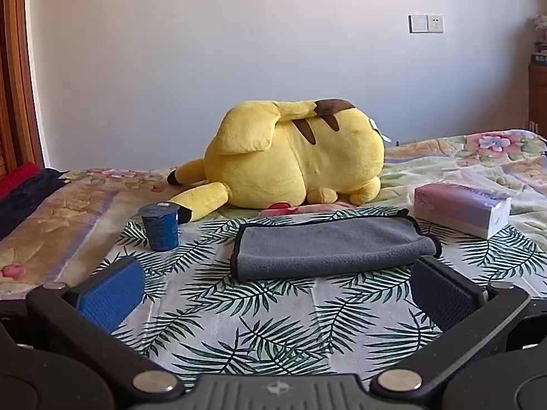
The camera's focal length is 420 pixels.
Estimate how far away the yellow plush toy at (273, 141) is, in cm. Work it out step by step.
Physical span: about 20.4 cm
Edges: (270, 101), (279, 201)
Apparent span = sqrt((279 - 270)^2 + (201 - 101)^2) = 100 px
Depth = focal length * physical span / apparent span = 420 * 20.4 / 100 = 85.7 cm
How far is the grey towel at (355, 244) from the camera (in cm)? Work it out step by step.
Physical span: about 28.2 cm
Edges: (232, 254), (435, 239)
Apparent span = sqrt((435 - 232)^2 + (254 - 239)^2) = 204 px
Depth = focal length * physical span / apparent span = 420 * 28.2 / 204 = 58.1 cm
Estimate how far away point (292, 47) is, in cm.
175.3
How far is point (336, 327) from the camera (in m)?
0.418
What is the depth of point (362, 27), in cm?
173.4
